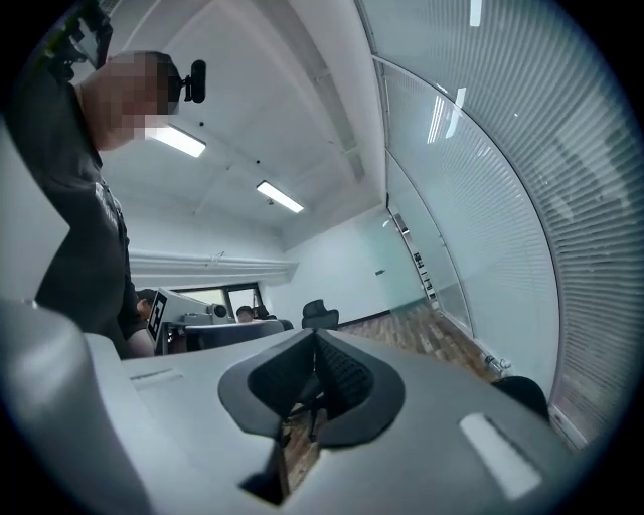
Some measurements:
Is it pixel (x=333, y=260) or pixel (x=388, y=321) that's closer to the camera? pixel (x=388, y=321)
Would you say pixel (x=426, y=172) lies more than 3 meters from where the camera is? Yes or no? no
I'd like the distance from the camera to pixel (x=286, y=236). approx. 4.65 meters
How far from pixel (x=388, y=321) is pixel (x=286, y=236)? approx. 3.67 meters
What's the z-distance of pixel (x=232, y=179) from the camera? approx. 2.43 meters
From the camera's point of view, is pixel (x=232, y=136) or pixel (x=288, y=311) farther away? pixel (x=288, y=311)
